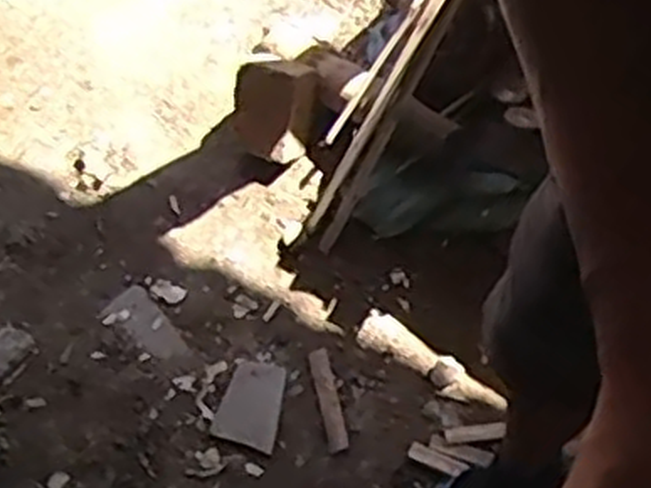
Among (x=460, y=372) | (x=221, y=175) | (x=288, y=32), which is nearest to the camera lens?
(x=460, y=372)

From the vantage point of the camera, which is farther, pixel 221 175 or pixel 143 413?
pixel 221 175

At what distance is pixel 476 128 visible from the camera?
1.363 meters

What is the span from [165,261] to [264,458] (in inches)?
14.13

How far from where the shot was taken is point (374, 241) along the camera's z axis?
1.407m

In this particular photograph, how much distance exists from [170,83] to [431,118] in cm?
50.5

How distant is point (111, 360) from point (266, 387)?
0.772 feet

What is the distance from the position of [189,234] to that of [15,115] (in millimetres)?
393

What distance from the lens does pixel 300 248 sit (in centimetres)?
142.4

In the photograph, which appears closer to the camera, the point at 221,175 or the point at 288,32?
the point at 221,175

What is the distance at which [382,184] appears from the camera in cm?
139.6

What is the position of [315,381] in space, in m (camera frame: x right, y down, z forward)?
(-0.014, 0.188, 1.313)

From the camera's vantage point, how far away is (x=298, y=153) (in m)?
1.508

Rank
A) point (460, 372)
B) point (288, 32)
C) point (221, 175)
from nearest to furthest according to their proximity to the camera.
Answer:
point (460, 372), point (221, 175), point (288, 32)

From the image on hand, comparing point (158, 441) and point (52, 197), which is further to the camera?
point (52, 197)

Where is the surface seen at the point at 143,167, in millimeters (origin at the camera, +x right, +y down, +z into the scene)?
(-293, -124, 1534)

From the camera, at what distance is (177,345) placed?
1374mm

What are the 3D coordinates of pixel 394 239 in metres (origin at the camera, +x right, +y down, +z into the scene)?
(0.102, -0.006, 1.402)

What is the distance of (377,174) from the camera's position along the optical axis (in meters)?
1.388

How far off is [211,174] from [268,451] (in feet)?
1.542

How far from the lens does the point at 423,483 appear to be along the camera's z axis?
1221 mm

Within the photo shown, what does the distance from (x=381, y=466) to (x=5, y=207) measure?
72.1 centimetres

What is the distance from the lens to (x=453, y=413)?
125.7 cm
